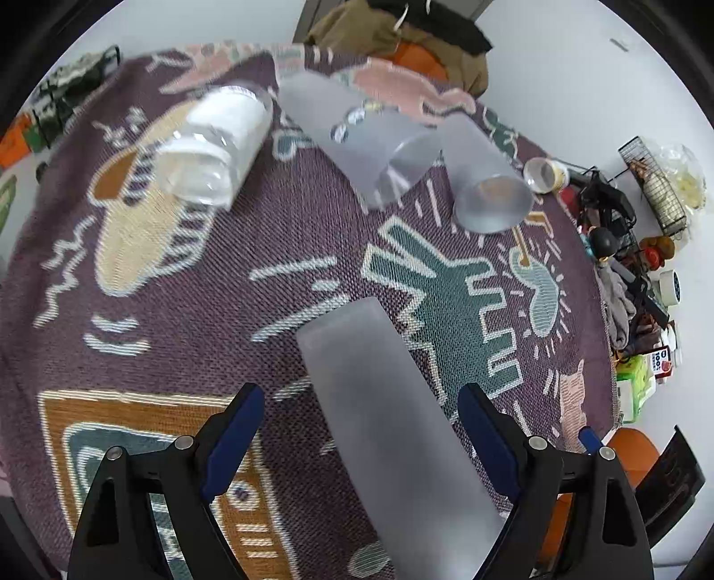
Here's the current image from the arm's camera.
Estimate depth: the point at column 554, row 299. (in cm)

29.7 cm.

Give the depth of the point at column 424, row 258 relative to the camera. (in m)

0.233 m.

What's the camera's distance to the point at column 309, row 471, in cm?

15.3 cm.

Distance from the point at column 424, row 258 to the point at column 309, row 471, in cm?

19.1 cm.

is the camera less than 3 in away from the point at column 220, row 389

No.

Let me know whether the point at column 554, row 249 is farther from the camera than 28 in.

No.

